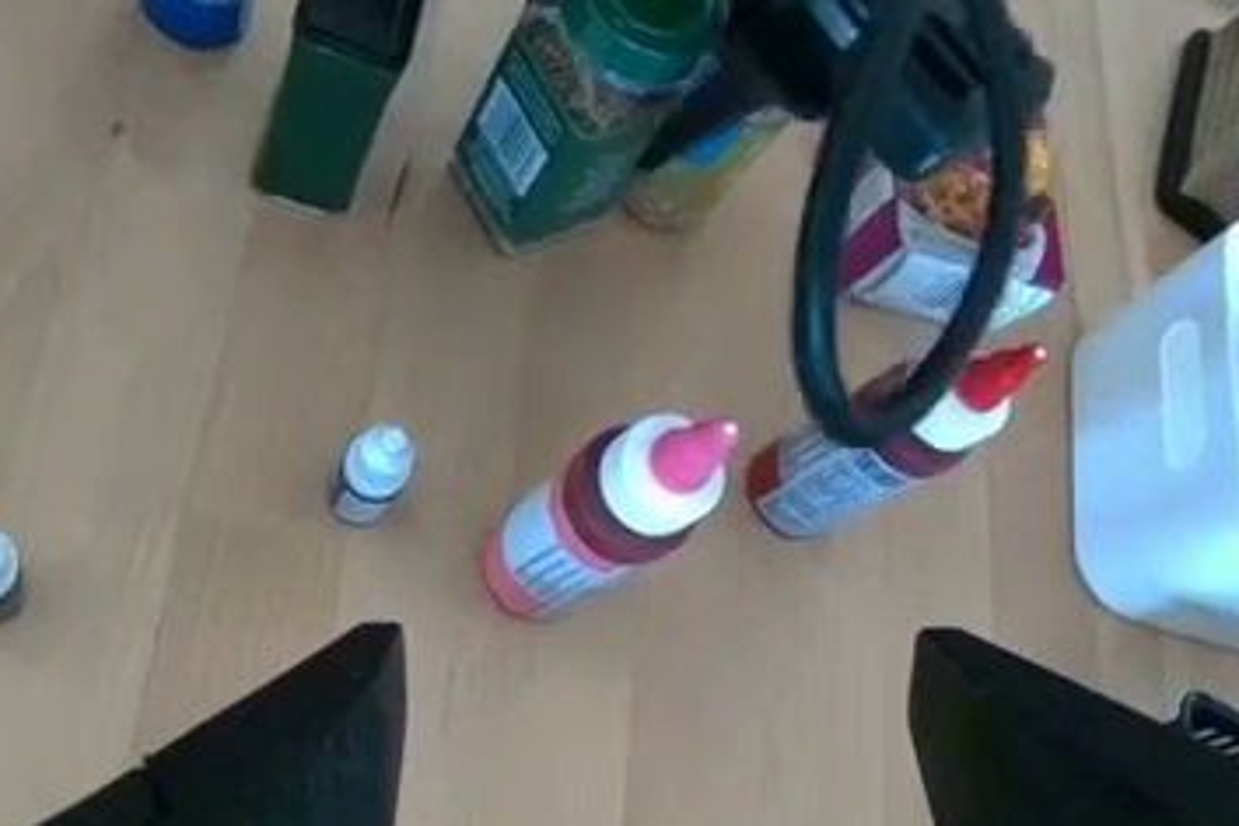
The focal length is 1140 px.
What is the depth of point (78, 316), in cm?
32.7
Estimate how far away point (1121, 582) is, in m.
0.420
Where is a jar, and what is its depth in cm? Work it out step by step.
Location: (607, 57)
Edges: (509, 40), (648, 134)
Span in the image = √((648 − 509)² + (134 − 40)²) = 168 px
Actual span ≈ 4.8 cm
Distance from the camera = focal length × actual span ÷ span in the image = 1140 × 4.8 ÷ 168 = 32.6 cm
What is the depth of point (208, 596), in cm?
31.6
